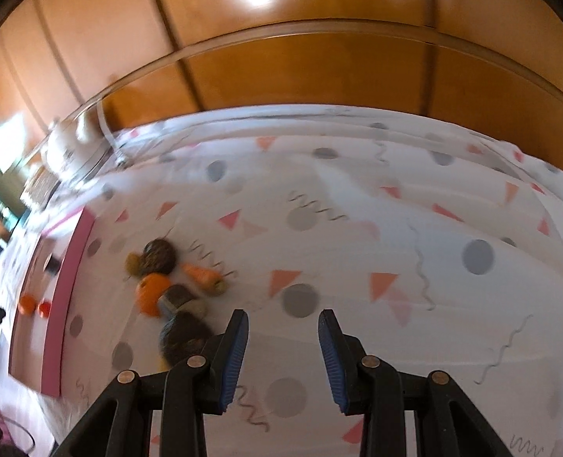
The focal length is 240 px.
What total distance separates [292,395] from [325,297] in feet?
0.27

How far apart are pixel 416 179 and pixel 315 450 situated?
269 mm

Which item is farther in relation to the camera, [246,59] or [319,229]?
[246,59]

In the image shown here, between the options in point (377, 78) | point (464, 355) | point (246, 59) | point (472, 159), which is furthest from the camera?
point (246, 59)

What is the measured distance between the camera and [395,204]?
7.96 inches

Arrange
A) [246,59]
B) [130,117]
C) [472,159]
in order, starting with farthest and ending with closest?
[130,117] > [246,59] > [472,159]

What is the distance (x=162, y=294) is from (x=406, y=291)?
203 millimetres

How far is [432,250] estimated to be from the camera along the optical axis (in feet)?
0.59

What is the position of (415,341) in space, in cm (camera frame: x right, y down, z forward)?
(10.4, 8.5, 14.9)

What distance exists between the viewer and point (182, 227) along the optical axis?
265 millimetres

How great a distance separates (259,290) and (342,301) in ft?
0.23

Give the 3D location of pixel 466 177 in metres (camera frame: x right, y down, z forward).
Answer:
(0.204, -0.063, 0.205)

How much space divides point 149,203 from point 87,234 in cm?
12.8

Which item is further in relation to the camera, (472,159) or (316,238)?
(472,159)

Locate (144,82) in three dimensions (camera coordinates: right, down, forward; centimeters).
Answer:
(-27.3, -30.5, 36.1)

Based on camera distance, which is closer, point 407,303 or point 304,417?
point 304,417

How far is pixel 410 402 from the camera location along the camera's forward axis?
5.6 centimetres

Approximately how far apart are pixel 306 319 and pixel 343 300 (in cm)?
3.3

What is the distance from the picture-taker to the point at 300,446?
116 mm

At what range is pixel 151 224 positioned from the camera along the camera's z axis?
0.28 m

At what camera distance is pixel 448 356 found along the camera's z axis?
0.437 ft

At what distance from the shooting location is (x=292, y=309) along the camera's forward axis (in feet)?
0.61

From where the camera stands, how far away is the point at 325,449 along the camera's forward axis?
11.2cm
